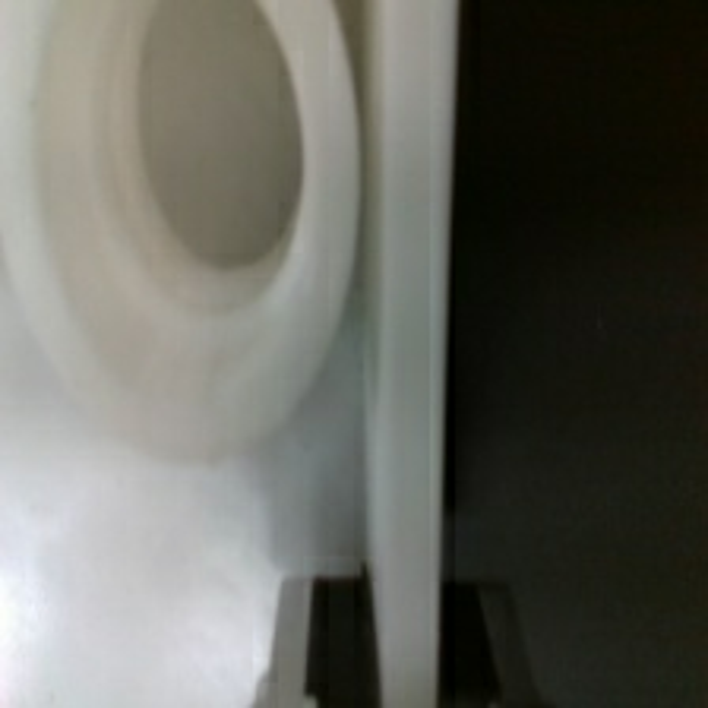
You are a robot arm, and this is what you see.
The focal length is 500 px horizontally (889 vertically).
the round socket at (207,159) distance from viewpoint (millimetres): 75
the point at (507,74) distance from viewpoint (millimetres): 77
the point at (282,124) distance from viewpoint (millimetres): 75
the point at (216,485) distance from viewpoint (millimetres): 88
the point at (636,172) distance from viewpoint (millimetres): 84
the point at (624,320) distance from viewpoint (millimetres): 90
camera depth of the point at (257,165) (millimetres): 76
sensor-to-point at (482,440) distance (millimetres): 87
